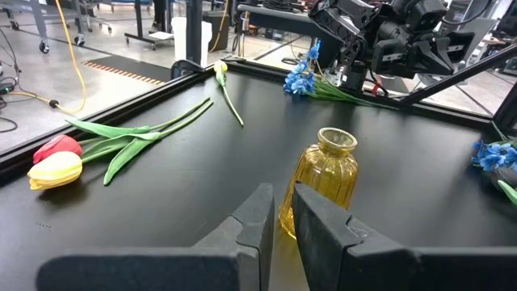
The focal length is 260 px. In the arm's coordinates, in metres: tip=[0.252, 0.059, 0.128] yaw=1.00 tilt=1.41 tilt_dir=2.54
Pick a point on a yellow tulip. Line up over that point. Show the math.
Yellow tulip: at (55, 160)
Where the gripper would land: below the image
Gap right in the image ~ -0.216 m
Gap up in the image ~ 0.147 m
Image right, in the arm's axes = (cos(yaw), sin(yaw)) = (cos(1.00), sin(1.00)) = (0.540, 0.841)
Image up, in the arm's axes = (-sin(yaw), cos(yaw)) = (-0.841, 0.540)
Move = gap right * image right + gap up * image up = -0.216 * (0.540, 0.841) + 0.147 * (-0.841, 0.540) = (-0.240, -0.102) m
Goal = tip + move = (0.252, 0.059) + (-0.240, -0.102) = (0.012, -0.043) m
Length of the move = sqrt((-0.240)**2 + (-0.102)**2) = 0.261 m
Lined up before moving (within 0.02 m)? 0.261 >= 0.02, so no
